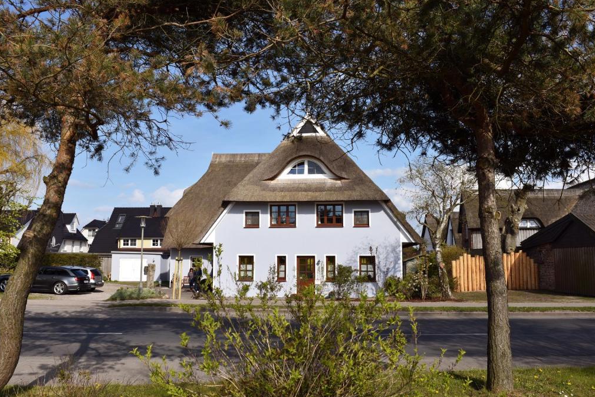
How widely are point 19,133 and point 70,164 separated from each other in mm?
16352

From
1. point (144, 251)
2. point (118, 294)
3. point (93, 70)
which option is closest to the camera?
point (93, 70)

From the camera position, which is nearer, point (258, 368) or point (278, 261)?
point (258, 368)

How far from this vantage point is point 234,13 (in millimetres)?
5960

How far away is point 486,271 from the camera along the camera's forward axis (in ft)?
20.4

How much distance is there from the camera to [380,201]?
24351mm

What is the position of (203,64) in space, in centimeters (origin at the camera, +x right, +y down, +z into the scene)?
(-114, -161, 581)

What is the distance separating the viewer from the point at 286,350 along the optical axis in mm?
3840

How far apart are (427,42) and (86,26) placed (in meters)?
3.88

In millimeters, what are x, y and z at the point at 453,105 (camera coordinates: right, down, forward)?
(2138, -1274, 6605)

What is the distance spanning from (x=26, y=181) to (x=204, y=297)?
848 inches

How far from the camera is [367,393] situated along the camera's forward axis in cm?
378

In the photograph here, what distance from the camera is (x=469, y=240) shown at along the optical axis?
1669 inches

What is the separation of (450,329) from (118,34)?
1093cm

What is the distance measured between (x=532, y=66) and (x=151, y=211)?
170 feet

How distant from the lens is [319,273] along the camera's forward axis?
24221 millimetres

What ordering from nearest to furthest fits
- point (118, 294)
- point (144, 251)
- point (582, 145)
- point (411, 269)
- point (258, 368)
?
point (258, 368), point (582, 145), point (118, 294), point (411, 269), point (144, 251)

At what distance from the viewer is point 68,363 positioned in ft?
25.1

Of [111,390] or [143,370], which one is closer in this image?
[111,390]

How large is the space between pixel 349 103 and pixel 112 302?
1674 cm

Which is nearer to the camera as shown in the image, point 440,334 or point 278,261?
point 440,334

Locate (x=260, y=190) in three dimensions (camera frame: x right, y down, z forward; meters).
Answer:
(-1.88, -0.42, 24.86)

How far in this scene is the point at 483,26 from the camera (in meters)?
5.54
